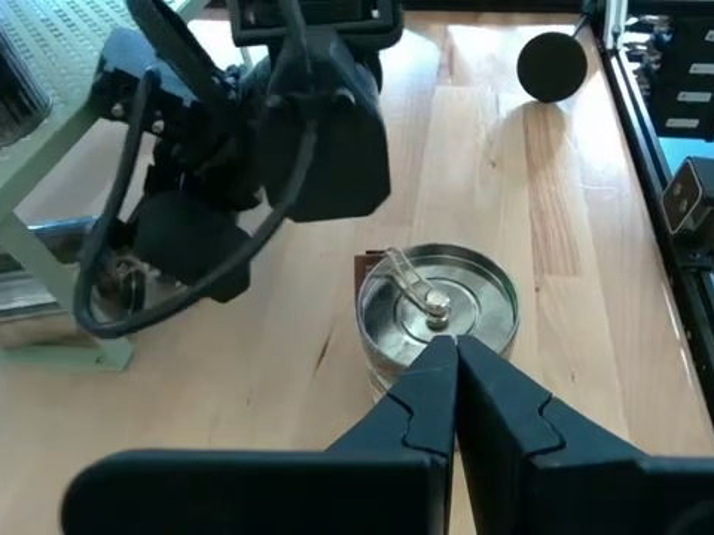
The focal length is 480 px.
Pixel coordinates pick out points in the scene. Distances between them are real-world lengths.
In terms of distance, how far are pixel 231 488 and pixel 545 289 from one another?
327 millimetres

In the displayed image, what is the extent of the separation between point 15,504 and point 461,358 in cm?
29.3

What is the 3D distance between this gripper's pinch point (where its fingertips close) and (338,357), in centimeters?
21.0

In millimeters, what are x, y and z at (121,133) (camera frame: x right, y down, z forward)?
(-240, -138, 520)

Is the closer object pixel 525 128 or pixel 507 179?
pixel 507 179

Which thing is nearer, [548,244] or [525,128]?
[548,244]

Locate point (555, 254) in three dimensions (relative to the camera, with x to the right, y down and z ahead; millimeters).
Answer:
(150, -10, 351)

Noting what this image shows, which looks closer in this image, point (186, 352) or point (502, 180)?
point (186, 352)

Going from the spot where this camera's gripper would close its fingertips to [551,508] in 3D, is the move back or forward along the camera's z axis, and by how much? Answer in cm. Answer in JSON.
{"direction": "back", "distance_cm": 5.8}

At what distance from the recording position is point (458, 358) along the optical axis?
0.293 feet

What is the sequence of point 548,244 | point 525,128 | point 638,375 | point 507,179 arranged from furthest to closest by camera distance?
1. point 525,128
2. point 507,179
3. point 548,244
4. point 638,375

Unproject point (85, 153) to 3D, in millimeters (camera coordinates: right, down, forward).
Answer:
(-264, -111, 499)

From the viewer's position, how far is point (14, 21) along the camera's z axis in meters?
0.369

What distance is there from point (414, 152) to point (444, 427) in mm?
412

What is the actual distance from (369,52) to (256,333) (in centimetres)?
19.1

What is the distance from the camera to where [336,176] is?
0.219 m

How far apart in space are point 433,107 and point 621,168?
197 millimetres

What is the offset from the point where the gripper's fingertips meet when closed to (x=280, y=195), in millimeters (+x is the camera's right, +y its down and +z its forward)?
(-55, -53, 114)

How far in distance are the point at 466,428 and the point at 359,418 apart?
0.206 metres

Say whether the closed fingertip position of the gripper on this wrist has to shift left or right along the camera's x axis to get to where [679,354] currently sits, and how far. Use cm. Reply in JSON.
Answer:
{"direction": "right", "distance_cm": 18.4}

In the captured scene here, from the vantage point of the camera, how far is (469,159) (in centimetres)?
43.8

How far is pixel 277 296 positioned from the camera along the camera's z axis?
35.1cm

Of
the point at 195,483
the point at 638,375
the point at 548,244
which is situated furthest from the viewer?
the point at 548,244

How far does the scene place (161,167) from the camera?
30.0cm

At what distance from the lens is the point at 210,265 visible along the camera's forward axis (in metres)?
0.264

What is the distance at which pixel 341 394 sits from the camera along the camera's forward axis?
29.4 cm

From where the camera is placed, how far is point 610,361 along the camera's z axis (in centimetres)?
28.7
